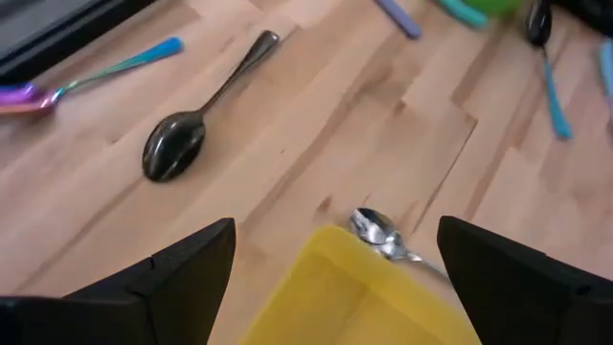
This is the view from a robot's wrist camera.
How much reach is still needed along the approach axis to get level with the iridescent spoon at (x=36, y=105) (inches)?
Around 6.5 in to go.

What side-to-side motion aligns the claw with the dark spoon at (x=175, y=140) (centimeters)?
Estimate: 12.5 cm left.

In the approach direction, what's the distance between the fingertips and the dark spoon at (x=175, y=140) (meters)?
0.161 m ahead.

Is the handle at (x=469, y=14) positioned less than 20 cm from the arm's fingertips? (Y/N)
N

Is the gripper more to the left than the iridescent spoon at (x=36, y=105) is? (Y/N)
N

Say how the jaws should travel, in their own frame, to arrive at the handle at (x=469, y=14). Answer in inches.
It's 7.8 in right, 4.6 in up and 14.0 in forward in the gripper's frame.

